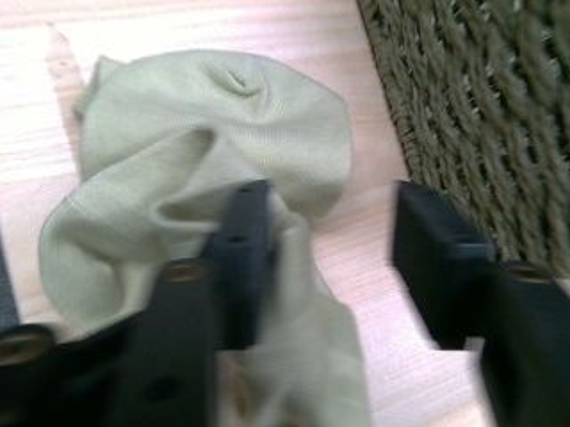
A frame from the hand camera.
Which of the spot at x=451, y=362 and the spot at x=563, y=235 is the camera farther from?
The spot at x=451, y=362
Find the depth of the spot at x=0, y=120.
135 mm
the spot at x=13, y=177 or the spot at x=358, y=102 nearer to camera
The spot at x=13, y=177
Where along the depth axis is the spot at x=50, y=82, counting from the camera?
139 mm
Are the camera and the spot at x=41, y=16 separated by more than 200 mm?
No
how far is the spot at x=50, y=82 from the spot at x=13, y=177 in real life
35 mm
